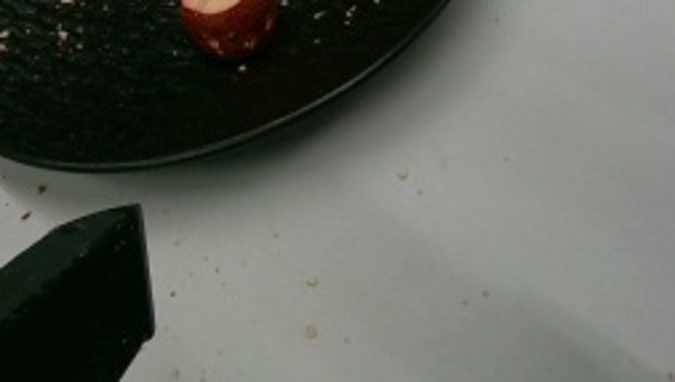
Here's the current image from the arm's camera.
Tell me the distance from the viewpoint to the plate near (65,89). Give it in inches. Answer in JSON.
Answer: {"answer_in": 8}
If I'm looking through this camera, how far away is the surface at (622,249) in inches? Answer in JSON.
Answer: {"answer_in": 6}
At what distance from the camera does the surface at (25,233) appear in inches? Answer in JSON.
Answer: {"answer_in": 7}
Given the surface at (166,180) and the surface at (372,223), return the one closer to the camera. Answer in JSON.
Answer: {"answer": "surface at (372,223)"}
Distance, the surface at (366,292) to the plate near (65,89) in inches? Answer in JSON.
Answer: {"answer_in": 5}
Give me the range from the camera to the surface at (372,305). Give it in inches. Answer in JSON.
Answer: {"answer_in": 6}
